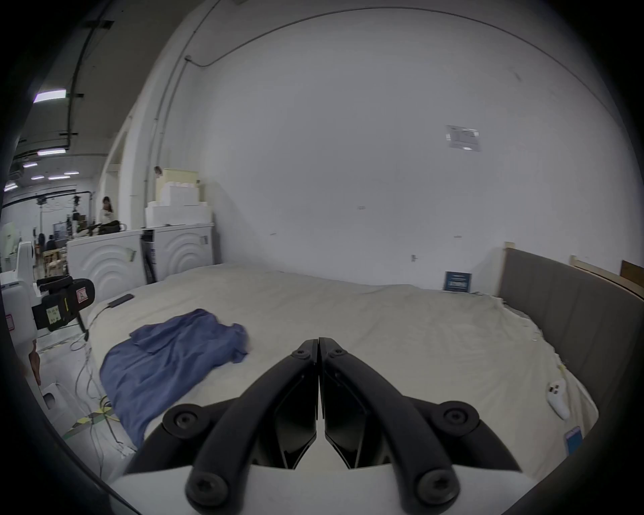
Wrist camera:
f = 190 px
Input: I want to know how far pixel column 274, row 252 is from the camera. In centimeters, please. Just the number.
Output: 141.1
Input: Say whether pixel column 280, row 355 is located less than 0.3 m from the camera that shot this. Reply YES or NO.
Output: NO
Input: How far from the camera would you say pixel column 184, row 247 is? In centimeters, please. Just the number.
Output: 121.8
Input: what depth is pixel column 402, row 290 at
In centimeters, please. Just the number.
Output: 99.3
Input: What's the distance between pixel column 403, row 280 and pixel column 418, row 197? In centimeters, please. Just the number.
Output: 50.8
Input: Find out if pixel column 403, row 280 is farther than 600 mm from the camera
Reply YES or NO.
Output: YES
